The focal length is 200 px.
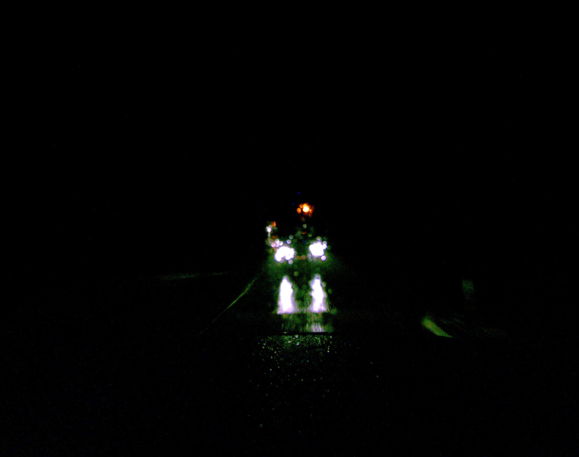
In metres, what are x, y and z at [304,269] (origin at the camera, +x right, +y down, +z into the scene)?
(0.63, 1.80, 9.35)

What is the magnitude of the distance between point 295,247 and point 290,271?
4.17 ft

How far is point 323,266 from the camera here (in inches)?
394

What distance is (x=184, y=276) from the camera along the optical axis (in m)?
7.92

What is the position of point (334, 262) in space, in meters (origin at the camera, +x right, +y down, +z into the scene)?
(2.47, 1.74, 11.33)

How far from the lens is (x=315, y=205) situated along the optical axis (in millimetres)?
39313

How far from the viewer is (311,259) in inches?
378

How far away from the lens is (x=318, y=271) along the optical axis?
8.76 m

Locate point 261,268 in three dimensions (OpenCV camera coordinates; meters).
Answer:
(-1.41, 1.77, 9.67)

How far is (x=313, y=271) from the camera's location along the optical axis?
887cm

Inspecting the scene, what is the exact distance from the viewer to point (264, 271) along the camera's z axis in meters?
8.74

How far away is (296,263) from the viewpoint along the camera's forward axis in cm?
891

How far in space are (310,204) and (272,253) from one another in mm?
25867

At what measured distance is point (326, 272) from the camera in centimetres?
850
